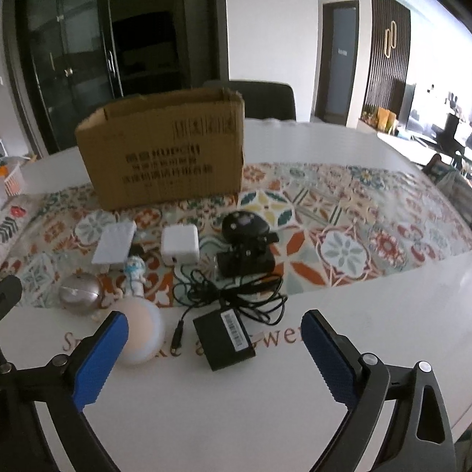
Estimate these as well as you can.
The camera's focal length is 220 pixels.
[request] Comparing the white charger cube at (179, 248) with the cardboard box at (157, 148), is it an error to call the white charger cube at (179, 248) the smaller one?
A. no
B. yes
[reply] A. no
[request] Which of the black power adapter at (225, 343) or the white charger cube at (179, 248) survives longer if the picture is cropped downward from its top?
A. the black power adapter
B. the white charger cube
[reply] A. the black power adapter
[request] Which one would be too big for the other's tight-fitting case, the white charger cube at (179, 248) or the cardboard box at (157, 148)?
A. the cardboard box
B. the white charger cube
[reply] A. the cardboard box
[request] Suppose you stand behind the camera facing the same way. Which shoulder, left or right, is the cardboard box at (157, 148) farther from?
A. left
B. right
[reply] B. right
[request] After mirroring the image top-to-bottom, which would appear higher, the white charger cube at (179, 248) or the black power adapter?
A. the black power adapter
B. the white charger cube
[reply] A. the black power adapter
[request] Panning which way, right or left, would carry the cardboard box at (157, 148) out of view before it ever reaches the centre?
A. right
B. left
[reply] A. right
